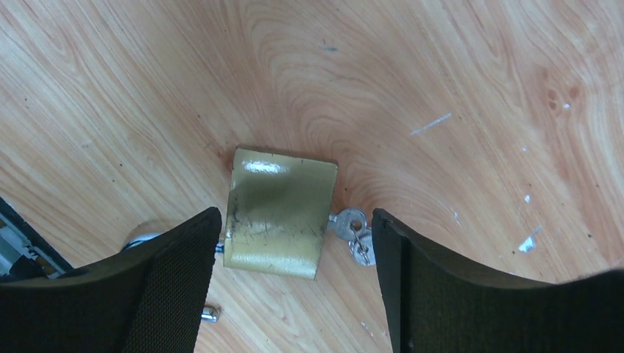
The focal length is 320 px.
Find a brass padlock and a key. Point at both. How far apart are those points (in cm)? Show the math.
Brass padlock: at (279, 212), depth ≈ 15.6 cm
Key: at (352, 222), depth ≈ 16.8 cm
Offset in the image plane ≈ 3.8 cm
Depth offset = 16.8 - 15.6 = 1.2 cm
Straight-line distance = √(offset in the image plane² + depth offset²) = √(3.8² + 1.2²) = 4.0 cm
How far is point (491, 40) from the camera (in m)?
0.151
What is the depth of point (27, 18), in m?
0.146
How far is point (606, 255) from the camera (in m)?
0.184
